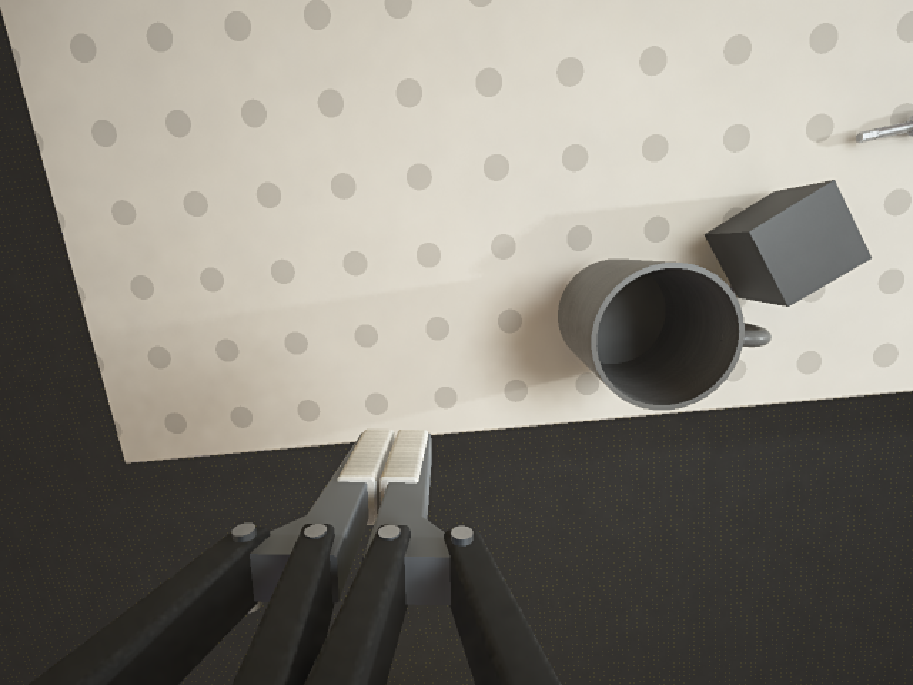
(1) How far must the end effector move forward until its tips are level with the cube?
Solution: Around 15.3 cm.
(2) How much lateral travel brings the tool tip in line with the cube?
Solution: 22.6 cm right.
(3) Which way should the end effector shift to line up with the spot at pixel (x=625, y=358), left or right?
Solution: Right.
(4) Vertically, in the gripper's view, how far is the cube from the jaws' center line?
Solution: 6.8 cm up.
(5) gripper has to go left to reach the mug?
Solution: No.
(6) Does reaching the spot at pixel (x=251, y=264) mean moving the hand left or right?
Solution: Left.
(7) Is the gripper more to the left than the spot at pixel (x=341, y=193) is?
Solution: No.
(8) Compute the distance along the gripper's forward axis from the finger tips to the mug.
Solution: Around 20.5 cm.
